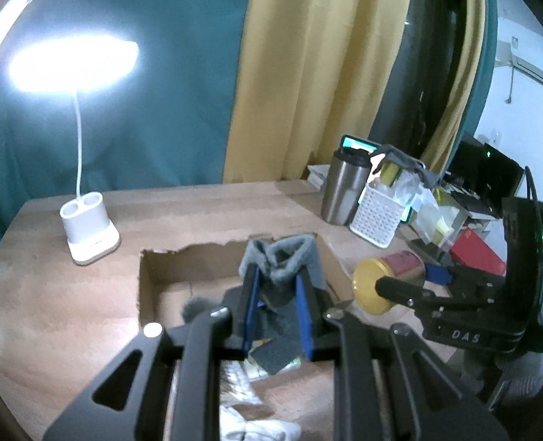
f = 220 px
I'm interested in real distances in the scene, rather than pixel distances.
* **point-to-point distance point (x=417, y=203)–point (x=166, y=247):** 48.2 centimetres
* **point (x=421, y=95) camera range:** 76.3 centimetres
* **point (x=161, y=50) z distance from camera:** 28.2 centimetres
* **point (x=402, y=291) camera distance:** 14.6 centimetres
